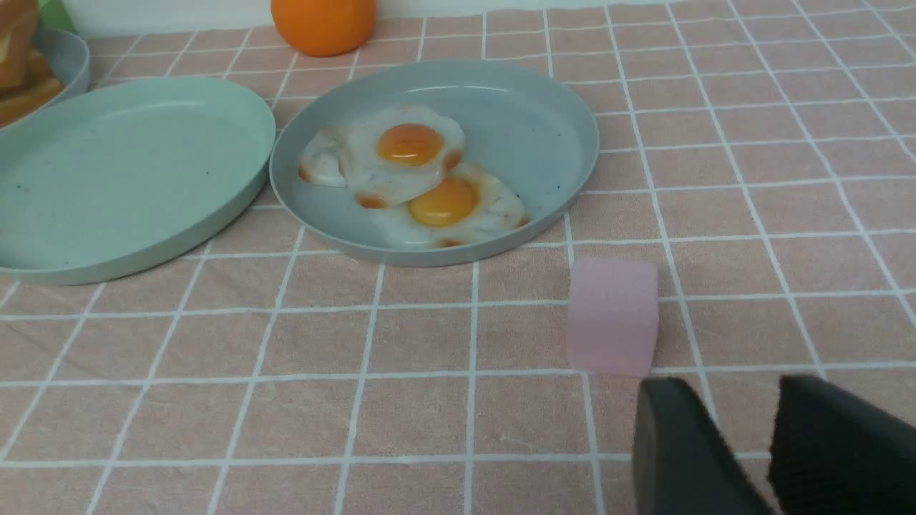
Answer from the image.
Query: What's the actual width across the pink block, in centimeters? Digits only.
Result: 3.5
Query: what is distance of the pink block to the camera
[centimeters] Digits only.
Result: 25.6
